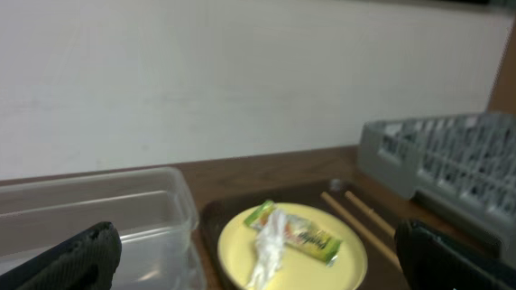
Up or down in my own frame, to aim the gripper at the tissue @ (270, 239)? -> Down
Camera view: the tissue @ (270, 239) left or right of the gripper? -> right
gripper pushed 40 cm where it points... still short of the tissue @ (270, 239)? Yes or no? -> No
